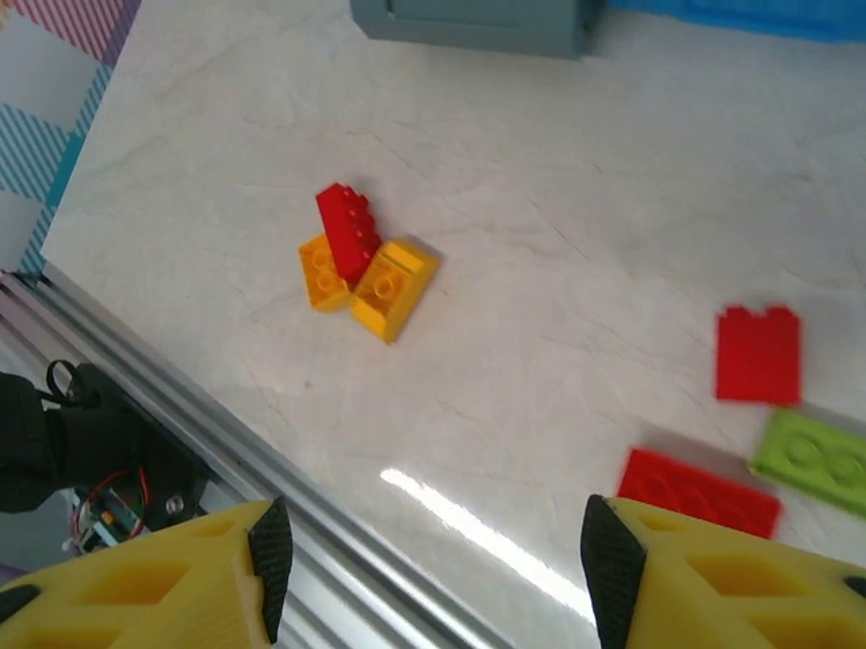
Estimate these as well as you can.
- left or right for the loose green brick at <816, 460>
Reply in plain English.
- Confirmed: right.
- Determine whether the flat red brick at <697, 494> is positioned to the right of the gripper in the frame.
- yes
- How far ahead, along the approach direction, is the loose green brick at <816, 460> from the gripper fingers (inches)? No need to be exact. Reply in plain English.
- The loose green brick at <816, 460> is 4 inches ahead.
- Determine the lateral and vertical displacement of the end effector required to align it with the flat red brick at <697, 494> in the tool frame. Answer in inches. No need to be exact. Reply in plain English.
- Aligning the claw with the flat red brick at <697, 494> in the gripper's frame takes 5 inches right and 4 inches down.
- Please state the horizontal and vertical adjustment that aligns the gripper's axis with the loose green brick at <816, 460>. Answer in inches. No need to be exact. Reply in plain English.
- The sideways and vertical offset from the gripper's axis to the loose green brick at <816, 460> is 7 inches right and 3 inches down.
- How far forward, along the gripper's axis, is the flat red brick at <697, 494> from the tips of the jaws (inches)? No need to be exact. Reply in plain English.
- 4 inches or so.
